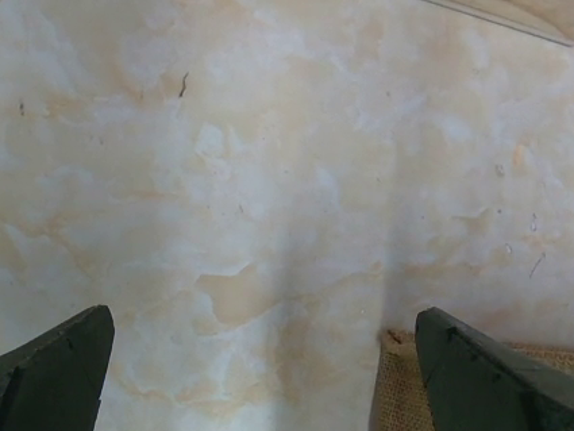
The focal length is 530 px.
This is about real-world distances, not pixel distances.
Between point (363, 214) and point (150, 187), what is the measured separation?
0.376 ft

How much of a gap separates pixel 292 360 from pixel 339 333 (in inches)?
1.16

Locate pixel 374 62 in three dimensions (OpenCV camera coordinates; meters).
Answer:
(0.050, -0.087, 0.311)

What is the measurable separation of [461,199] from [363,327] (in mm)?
97

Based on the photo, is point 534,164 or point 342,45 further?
point 534,164

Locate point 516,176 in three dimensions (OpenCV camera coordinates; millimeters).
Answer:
(139, -23, 328)

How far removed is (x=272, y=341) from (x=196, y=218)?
7.2 cm

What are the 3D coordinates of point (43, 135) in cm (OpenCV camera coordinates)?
(-11.5, -3.8, 24.6)

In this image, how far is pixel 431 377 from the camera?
0.437 ft

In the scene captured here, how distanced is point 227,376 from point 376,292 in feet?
0.300

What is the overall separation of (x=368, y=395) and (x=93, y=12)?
240 millimetres

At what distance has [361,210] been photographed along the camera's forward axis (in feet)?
0.956

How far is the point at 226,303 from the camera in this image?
10.19 inches

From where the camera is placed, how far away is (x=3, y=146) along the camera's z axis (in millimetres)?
240

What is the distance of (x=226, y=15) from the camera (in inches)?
11.30

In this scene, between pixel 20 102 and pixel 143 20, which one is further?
pixel 143 20

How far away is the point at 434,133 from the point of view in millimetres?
315

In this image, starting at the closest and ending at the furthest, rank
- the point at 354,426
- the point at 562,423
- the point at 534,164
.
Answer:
1. the point at 562,423
2. the point at 354,426
3. the point at 534,164

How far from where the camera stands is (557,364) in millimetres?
306

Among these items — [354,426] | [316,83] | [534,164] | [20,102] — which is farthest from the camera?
[534,164]

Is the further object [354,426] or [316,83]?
[316,83]

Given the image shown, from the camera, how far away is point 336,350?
0.272 meters

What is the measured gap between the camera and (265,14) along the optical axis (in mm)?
294
